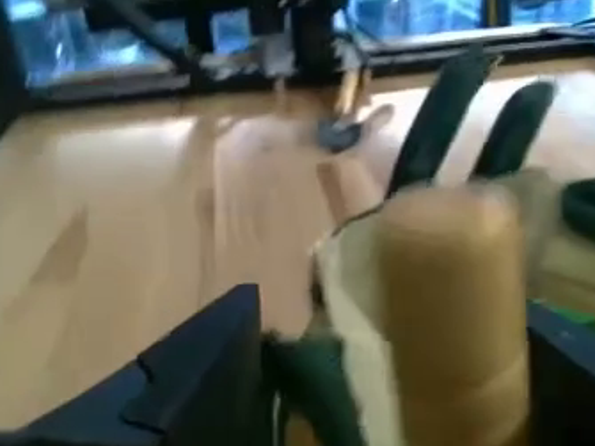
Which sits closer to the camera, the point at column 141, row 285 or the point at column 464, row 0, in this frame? point at column 141, row 285
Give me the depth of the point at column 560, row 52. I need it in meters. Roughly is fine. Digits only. 0.73
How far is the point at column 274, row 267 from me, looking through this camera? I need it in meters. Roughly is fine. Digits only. 0.39
